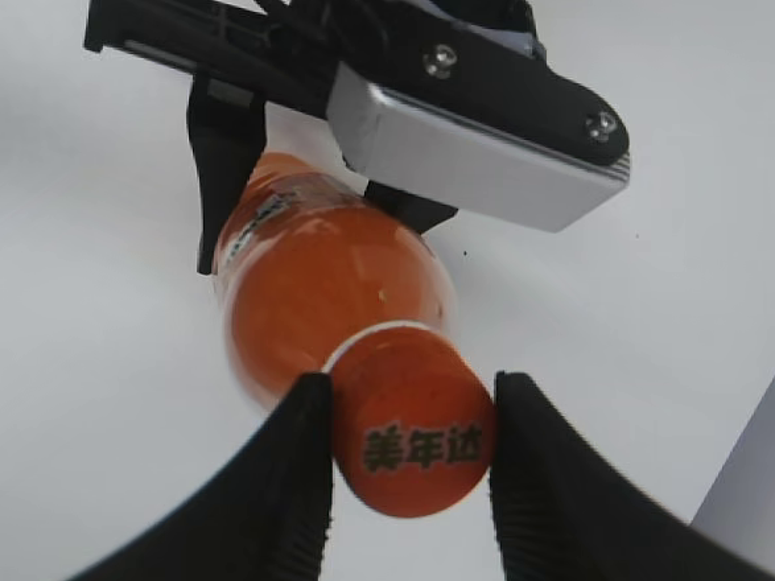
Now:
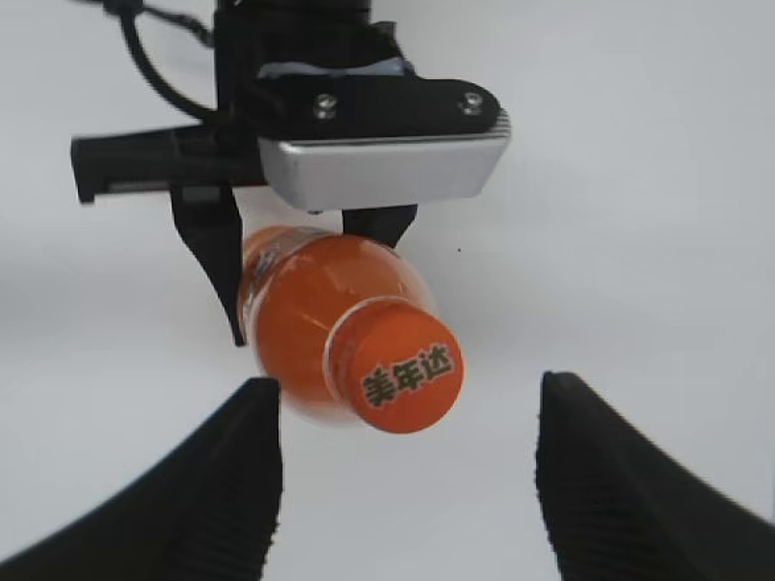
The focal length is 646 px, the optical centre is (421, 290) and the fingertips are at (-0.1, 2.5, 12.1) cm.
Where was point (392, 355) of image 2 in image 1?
[418, 416]
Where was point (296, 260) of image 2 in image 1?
[318, 224]
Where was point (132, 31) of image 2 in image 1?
out of view
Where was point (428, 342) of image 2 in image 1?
[466, 417]
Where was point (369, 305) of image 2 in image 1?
[407, 330]
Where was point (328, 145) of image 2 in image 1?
[425, 111]
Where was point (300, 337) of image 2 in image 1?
[298, 322]
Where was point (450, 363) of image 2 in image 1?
[480, 452]
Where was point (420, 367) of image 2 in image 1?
[444, 444]
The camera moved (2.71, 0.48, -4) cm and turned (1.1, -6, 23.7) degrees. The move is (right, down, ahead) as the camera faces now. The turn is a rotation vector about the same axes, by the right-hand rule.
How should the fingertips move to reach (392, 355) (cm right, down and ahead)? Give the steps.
In image 1: (418, 416)
Lens distortion: small
With the camera's turn undone = (418, 416) rotated by (-1.1, 6, -23.7) degrees = (538, 406)
Shift in x = 538 - 392 = 146 px
Pixels from centre = 538 - 421 = 117 px
Depth = (focal length × move right - pixels from centre × move ahead) / shift = (646 × 2.71 - 117 × (-4)) / 146 = (1750.66 - (-468)) / 146 = 2218.66 / 146 = 15.2 cm
Right of the camera = (x - centre x) × depth / focal length = (392 - 421) × 15.2 / 646 = -0.7 cm
Down from the camera = (y - centre y) × depth / focal length = (355 - 290) × 15.2 / 646 = 1.5 cm
Offset = (right, down, depth) - fingertips = (-0.7, 1.5, 15.2) - (-0.1, 2.5, 12.1) = (-0.6, -1.0, 3.1) cm
Between the fingers? no
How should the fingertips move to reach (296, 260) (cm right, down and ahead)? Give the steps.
In image 1: (318, 224)
Lens distortion: small
With the camera's turn undone = (318, 224) rotated by (-1.1, 6, -23.7) degrees = (370, 270)
Shift in x = 370 - 296 = 74 px
Pixels from centre = 370 - 421 = -51 px
Depth = (focal length × move right - pixels from centre × move ahead) / shift = (646 × 2.71 - (-51) × (-4)) / 74 = (1750.66 - 204) / 74 = 1546.66 / 74 = 20.9 cm
Right of the camera = (x - centre x) × depth / focal length = (296 - 421) × 20.9 / 646 = -4.0 cm
Down from the camera = (y - centre y) × depth / focal length = (260 - 290) × 20.9 / 646 = -1.0 cm
Offset = (right, down, depth) - fingertips = (-4.0, -1.0, 20.9) - (-0.1, 2.5, 12.1) = (-3.9, -3.5, 8.8) cm
Between the fingers? no
